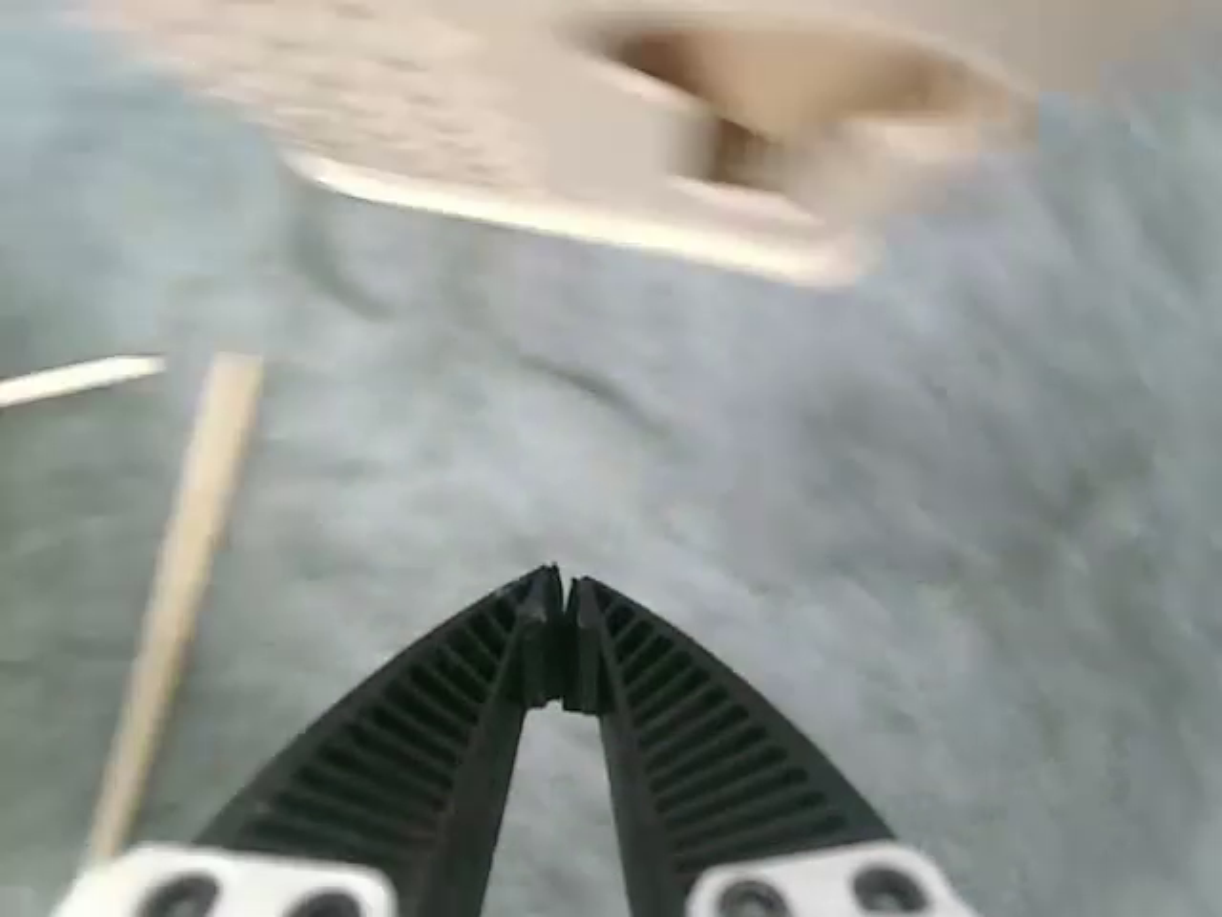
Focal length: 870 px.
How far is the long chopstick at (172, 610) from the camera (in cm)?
23.1
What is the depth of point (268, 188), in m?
0.22
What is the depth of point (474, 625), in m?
0.12
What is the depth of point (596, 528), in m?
0.22
